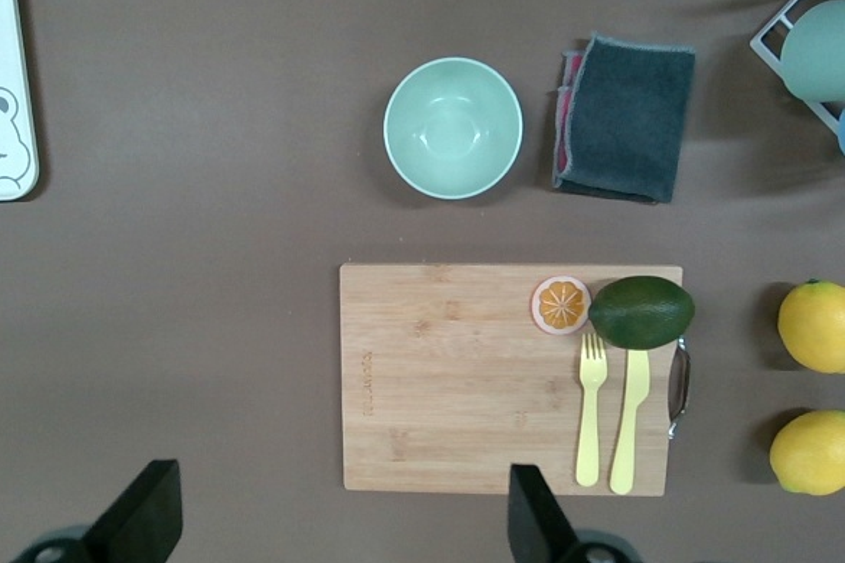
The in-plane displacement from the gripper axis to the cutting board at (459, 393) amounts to 8.7 centimeters right and 10.7 centimeters down.
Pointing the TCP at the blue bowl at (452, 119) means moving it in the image up.
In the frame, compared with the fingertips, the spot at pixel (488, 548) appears lower.
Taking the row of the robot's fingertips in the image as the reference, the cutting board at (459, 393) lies above it.
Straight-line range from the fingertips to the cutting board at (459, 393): 41.5 centimeters.
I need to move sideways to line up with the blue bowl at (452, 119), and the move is 7.6 centimeters right.
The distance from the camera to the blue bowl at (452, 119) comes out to 52.8 centimeters.
